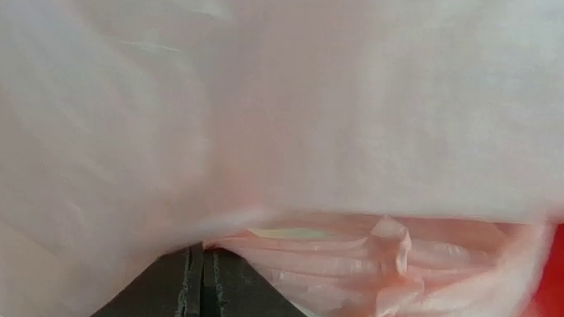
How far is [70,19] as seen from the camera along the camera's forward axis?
149 mm

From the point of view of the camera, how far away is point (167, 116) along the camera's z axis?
0.488 ft

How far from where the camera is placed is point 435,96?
0.156m

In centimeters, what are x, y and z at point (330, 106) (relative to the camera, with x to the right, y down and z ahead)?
(1.3, -1.4, 15.1)

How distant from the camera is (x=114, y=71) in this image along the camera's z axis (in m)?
0.148

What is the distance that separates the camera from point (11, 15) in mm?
145

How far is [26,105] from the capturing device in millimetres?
146

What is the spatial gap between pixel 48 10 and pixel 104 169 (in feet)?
0.164

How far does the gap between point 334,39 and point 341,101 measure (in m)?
0.018

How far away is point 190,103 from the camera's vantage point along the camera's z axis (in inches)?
5.92

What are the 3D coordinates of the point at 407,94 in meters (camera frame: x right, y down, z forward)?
(0.034, -0.018, 0.155)

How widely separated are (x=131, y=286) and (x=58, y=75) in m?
0.082

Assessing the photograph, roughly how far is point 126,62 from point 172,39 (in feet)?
0.049

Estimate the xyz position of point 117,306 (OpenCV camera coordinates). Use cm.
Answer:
(-2.6, 2.3, 8.0)

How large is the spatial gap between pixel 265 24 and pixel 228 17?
0.011 metres

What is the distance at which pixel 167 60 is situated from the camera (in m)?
0.152

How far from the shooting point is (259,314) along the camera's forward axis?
81 mm
